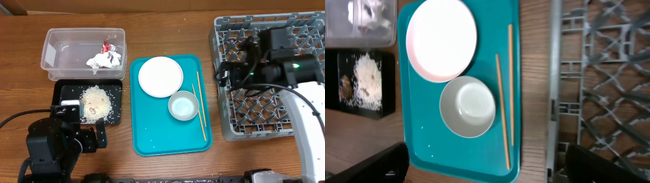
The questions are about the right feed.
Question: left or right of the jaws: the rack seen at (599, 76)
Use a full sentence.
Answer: Relative to my fingers, the rack seen at (599, 76) is on my right.

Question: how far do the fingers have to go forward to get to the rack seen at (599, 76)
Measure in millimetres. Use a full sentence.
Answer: Along where the gripper points, the separation between its tips and the rack seen at (599, 76) is 189 mm.

